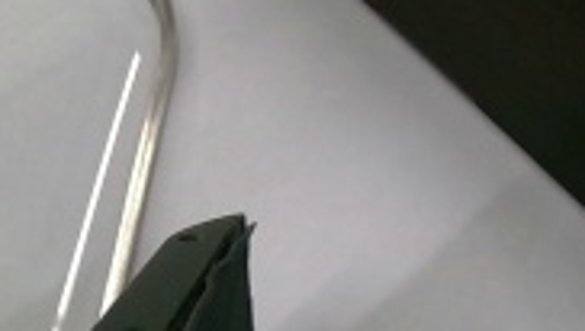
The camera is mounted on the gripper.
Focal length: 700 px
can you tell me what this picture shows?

a blurry close-up of a pale grey surface with a curved metal rod and a thin white strip on the left, a black gripper tip at the bottom, and a dark area in the top right corner.

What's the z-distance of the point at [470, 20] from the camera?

13.0cm.

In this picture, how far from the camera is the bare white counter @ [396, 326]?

12.6cm.

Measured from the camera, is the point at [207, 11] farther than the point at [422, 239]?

Yes.

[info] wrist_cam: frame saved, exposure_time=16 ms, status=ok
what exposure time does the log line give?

16 ms

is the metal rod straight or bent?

bent

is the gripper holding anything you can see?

nothing visible

